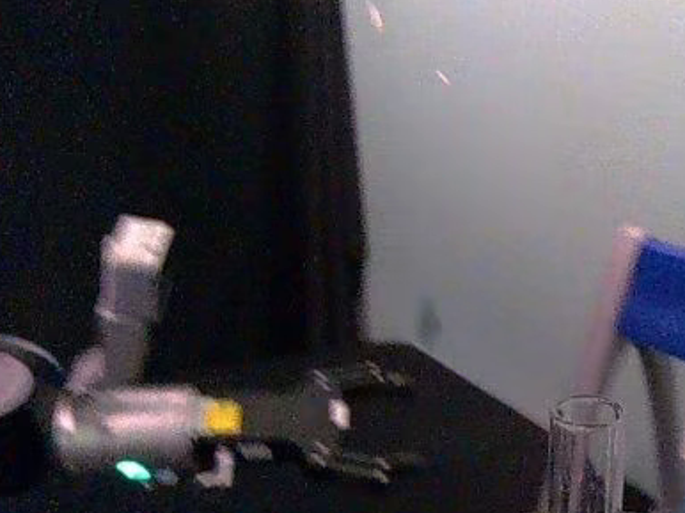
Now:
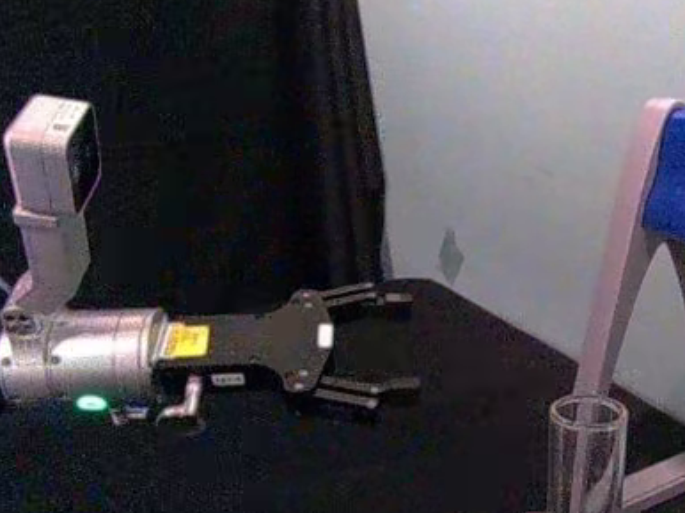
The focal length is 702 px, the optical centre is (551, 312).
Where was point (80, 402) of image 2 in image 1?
[119, 466]
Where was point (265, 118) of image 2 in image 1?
[259, 185]
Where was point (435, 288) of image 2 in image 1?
[416, 354]
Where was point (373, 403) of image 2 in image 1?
[385, 478]
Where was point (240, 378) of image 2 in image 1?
[268, 453]
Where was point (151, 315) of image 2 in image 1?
[187, 392]
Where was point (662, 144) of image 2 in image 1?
[633, 268]
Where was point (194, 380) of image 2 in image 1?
[221, 450]
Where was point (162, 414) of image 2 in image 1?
[195, 481]
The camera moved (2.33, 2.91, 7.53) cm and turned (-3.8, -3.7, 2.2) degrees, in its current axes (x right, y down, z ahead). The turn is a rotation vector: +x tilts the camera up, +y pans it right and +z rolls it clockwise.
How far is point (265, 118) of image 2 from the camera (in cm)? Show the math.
Same point in image 1: (259, 185)
Lens distortion: small
With the camera's turn undone = (259, 185) rotated by (3.8, 3.7, -2.2) degrees = (302, 150)
Disparity in x = 302 - 265 = 37 px
Pixels from centre = 302 - 551 = -249 px
Depth = (focal length * move right - pixels from centre * move ahead) / disparity = (702 * 2.33 - (-249) * 7.53) / 37 = (1635.66 - (-1874.97)) / 37 = 3510.63 / 37 = 94.9 cm
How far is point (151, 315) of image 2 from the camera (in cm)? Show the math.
Same point in image 1: (187, 392)
Lens distortion: small
With the camera's turn undone = (187, 392) rotated by (3.8, 3.7, -2.2) degrees = (247, 356)
Disparity in x = 247 - 151 = 96 px
Pixels from centre = 247 - 551 = -304 px
Depth = (focal length * move right - pixels from centre * move ahead) / disparity = (702 * 2.33 - (-304) * 7.53) / 96 = (1635.66 - (-2289.12)) / 96 = 3924.78 / 96 = 40.9 cm
